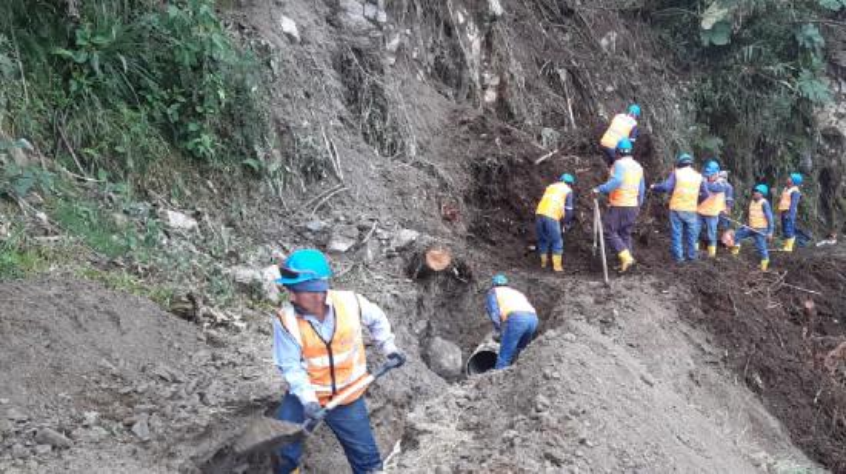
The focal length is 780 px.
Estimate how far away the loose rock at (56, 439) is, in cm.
424.6
